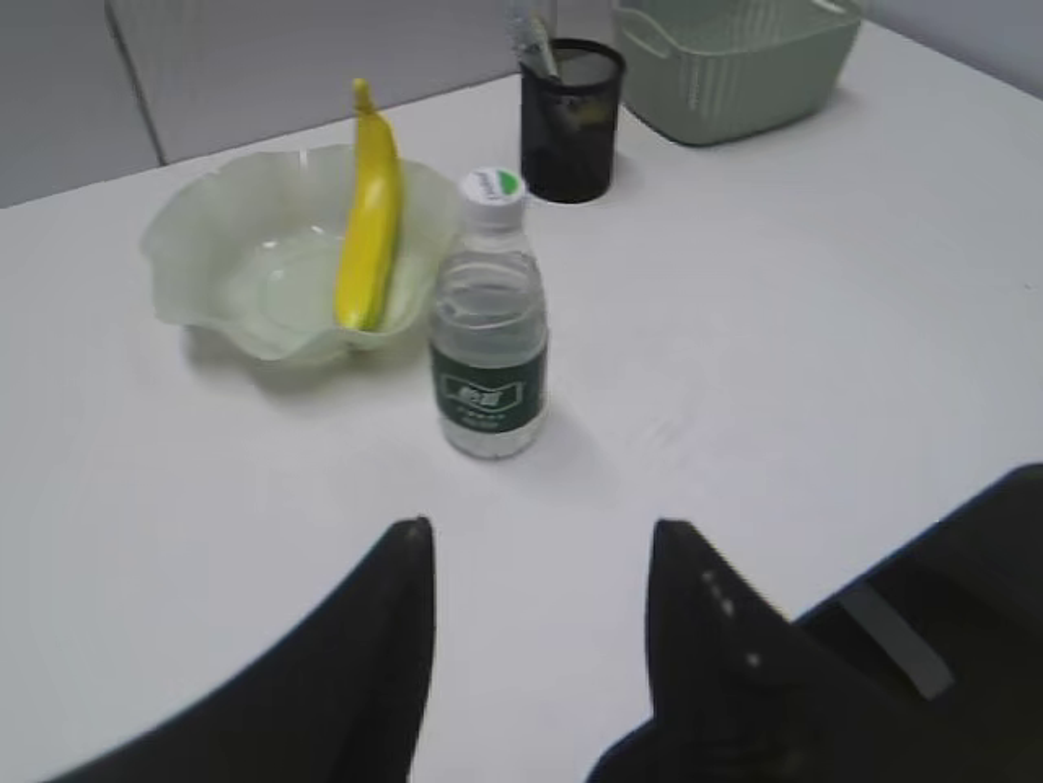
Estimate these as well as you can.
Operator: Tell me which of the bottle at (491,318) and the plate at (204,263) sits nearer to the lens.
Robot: The bottle.
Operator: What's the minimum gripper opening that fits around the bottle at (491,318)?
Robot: 5.8cm.
